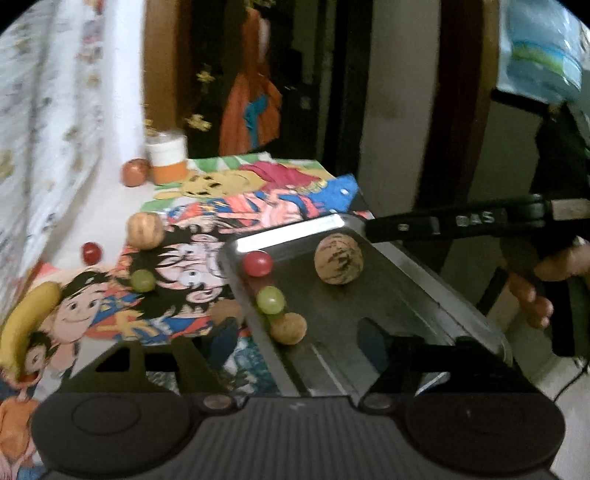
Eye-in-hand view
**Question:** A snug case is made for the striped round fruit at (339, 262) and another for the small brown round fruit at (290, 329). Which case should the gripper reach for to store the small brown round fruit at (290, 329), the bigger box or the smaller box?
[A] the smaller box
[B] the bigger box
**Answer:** [A] the smaller box

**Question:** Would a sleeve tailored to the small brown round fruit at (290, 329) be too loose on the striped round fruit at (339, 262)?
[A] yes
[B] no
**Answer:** [B] no

